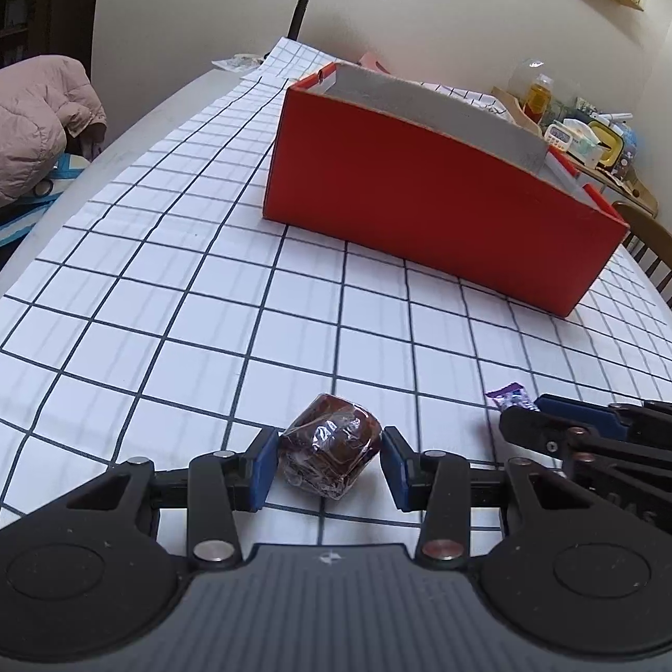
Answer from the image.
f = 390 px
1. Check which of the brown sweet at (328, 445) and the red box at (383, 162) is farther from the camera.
the red box
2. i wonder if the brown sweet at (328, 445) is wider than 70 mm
no
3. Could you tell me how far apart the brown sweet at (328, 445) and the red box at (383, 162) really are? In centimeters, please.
about 19.3 cm
